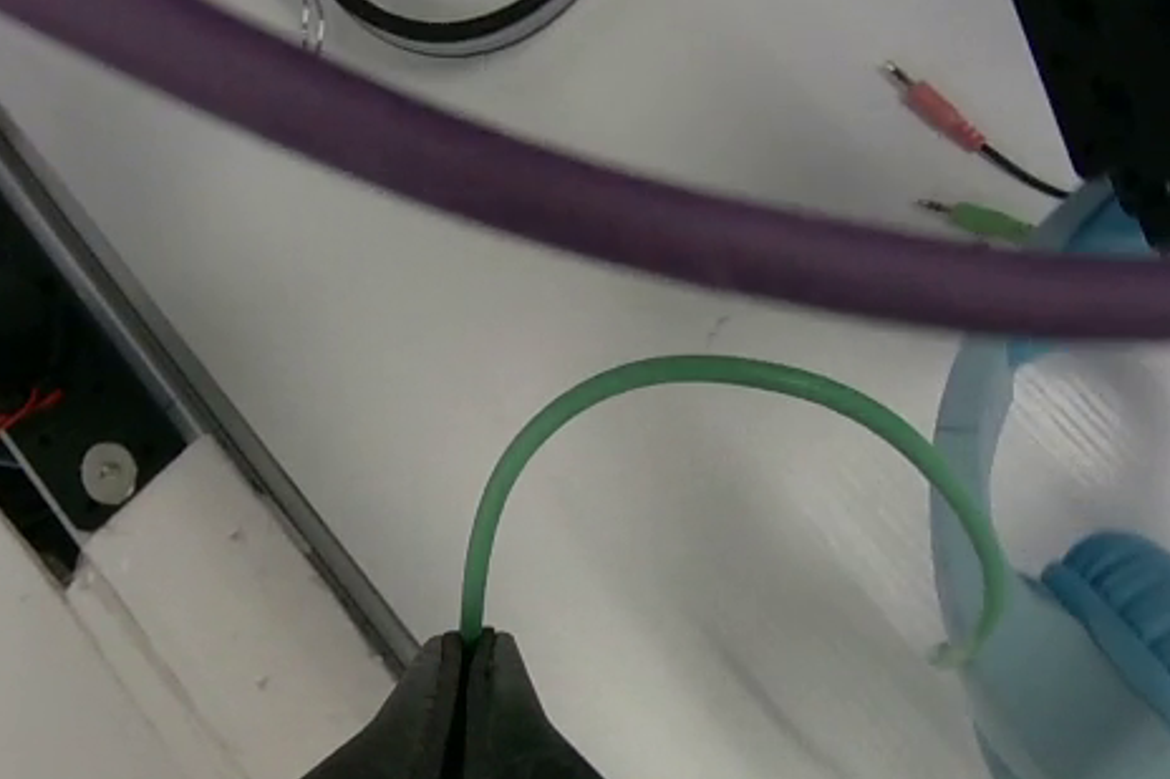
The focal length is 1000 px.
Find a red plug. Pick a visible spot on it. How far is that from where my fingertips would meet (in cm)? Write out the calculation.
Where the fingertips would meet: pixel (474, 650), depth ≈ 14.9 cm
Red plug: pixel (921, 97), depth ≈ 37.4 cm
Ahead = object depth - fingertip depth = 37.4 - 14.9 = 22.5 cm
Right of the fingertips ≈ 16.1 cm
Down from the fingertips ≈ -18.0 cm
Distance = sqrt(ahead^2 + right^2 + down^2) = sqrt(22.5^2 + 16.1^2 + (-18.0)^2) = 33.0 cm
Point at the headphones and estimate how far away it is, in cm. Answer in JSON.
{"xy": [1141, 717], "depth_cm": 16.5}
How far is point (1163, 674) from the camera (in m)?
0.17
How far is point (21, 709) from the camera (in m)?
0.51
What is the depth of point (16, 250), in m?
0.48
